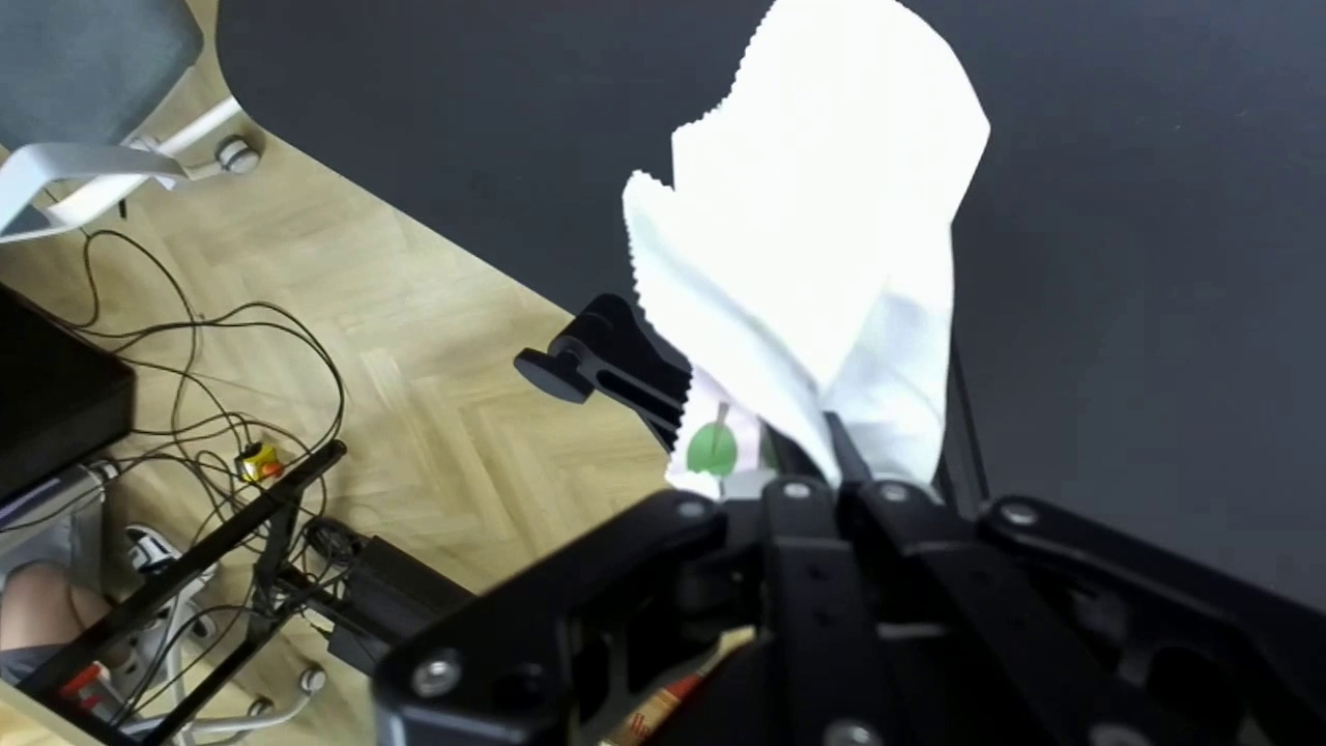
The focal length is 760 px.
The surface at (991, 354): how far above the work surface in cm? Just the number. 0.0
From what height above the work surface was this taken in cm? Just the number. 48.9
